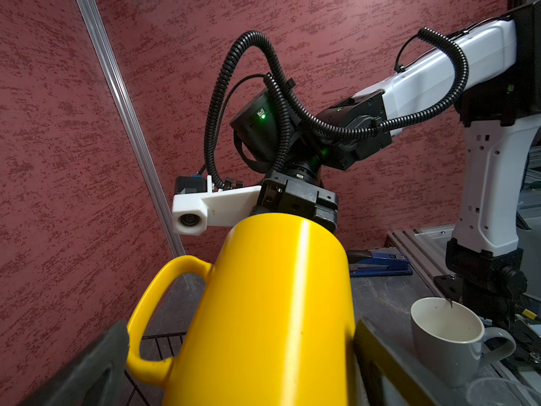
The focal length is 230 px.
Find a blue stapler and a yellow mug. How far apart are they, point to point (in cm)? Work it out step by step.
Blue stapler: at (368, 264), depth ≈ 59.6 cm
Yellow mug: at (268, 344), depth ≈ 8.1 cm
Difference in the image plane ≈ 34.1 cm
Depth difference = 59.6 − 8.1 = 51.5 cm
Straight-line distance = √(difference in the image plane² + depth difference²) = √(34.1² + 51.5²) = 61.8 cm
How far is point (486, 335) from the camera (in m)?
0.317
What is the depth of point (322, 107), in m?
0.641
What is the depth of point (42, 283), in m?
0.426
